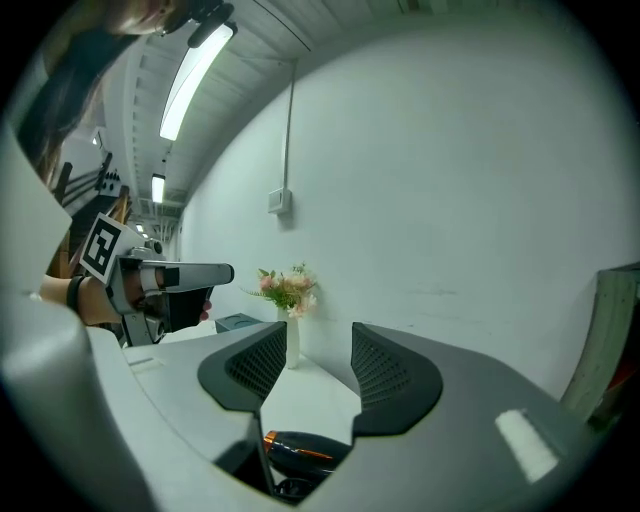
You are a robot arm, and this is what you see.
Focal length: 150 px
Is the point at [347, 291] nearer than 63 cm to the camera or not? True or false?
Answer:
True.
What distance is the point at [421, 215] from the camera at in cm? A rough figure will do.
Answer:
31
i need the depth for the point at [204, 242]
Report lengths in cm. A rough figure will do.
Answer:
127
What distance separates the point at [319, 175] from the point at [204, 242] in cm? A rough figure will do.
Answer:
139
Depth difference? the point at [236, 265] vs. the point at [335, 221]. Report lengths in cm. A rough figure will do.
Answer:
36
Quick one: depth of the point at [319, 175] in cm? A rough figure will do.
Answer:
49
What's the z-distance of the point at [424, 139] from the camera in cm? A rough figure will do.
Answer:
30
